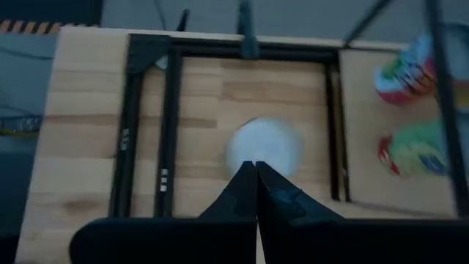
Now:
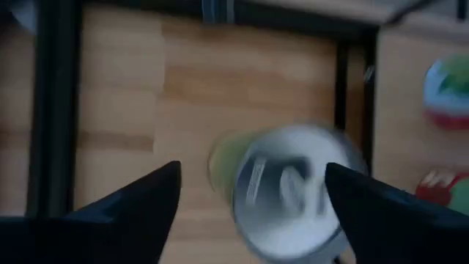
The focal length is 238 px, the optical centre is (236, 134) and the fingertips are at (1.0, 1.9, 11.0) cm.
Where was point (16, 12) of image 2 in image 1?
[157, 61]
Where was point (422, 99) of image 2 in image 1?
[375, 88]
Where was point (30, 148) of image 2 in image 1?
[161, 126]
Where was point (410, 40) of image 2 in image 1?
[359, 56]
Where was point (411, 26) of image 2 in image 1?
[357, 47]
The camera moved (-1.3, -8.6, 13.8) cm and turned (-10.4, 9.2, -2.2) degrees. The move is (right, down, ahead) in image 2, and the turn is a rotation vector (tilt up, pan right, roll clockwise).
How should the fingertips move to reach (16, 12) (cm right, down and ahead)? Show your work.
Match in image 1: (157, 61)
Lens distortion: small
Corrected for the turn = (157, 61) rotated by (10.4, -9.2, 2.2) degrees = (107, -2)
Disparity in x = 107 - 16 = 91 px
Pixels from centre = 107 - 236 = -129 px
Depth = (focal length × move right - pixels from centre × move ahead) / disparity = (238 × (-1.3) - (-129) × 13.8) / 91 = (-309.4 - (-1780.2)) / 91 = 1470.8 / 91 = 16.2 cm
Right of the camera = (x - centre x) × depth / focal length = (16 - 236) × 16.2 / 238 = -15.0 cm
Down from the camera = (y - centre y) × depth / focal length = (12 - 134) × 16.2 / 238 = -8.3 cm
Offset = (right, down, depth) - fingertips = (-15.0, -8.3, 16.2) - (1.0, 1.9, 11.0) = (-16.0, -10.2, 5.2) cm
If I closed now, would that point be between the fingertips? no
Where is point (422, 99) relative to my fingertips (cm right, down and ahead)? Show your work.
Match in image 1: (375, 88)
Lens distortion: small
Corrected for the turn = (375, 88) rotated by (10.4, -9.2, 2.2) degrees = (335, 51)
Disparity in x = 335 - 422 = -87 px
Pixels from centre = 335 - 236 = 99 px
Depth = (focal length × move right - pixels from centre × move ahead) / disparity = (238 × (-1.3) - 99 × 13.8) / (-87) = (-309.4 - 1366.2) / (-87) = -1675.6 / (-87) = 19.3 cm
Right of the camera ≈ 15.3 cm
Down from the camera ≈ -2.9 cm
Offset = (right, down, depth) - fingertips = (15.3, -2.9, 19.3) - (1.0, 1.9, 11.0) = (14.3, -4.8, 8.3) cm
If I closed now, would that point be between the fingertips? no
